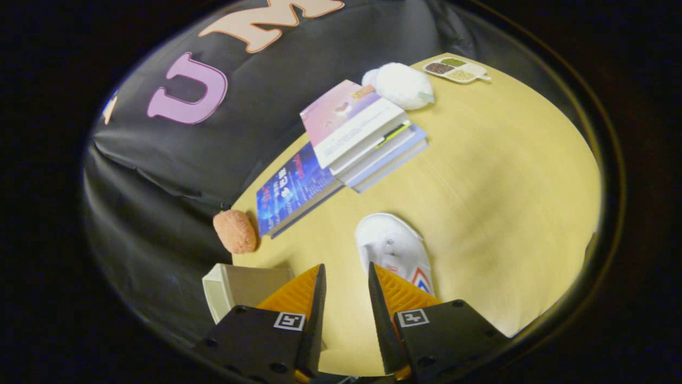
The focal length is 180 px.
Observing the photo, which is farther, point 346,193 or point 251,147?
point 251,147

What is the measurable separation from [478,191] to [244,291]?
0.402m

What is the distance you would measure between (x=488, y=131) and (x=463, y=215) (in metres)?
0.184

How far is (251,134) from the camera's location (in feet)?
1.838

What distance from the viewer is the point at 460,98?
0.267 metres

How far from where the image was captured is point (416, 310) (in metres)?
0.062

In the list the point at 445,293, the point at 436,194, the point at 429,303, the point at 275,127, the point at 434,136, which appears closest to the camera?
the point at 429,303

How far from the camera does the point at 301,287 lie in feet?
0.334

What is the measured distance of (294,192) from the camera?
37.7 centimetres

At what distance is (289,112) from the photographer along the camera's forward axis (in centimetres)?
53.9

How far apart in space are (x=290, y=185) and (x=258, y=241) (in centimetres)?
23.7

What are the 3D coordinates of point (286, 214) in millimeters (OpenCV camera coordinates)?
(-116, 53, 365)

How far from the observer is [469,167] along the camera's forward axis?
21.9cm

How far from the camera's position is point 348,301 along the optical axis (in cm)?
23.8

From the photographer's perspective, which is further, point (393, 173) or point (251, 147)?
point (251, 147)

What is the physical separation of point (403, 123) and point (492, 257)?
0.255 meters

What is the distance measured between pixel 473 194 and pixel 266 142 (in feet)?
2.175

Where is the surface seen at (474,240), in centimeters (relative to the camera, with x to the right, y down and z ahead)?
(17.5, 7.0, 17.6)

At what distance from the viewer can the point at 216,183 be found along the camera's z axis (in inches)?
25.14

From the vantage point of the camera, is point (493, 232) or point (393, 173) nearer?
point (493, 232)

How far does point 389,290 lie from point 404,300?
16mm

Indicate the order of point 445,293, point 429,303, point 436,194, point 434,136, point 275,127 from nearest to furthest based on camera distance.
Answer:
point 429,303
point 445,293
point 436,194
point 434,136
point 275,127

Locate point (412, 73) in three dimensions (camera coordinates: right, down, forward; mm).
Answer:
(122, -242, 227)
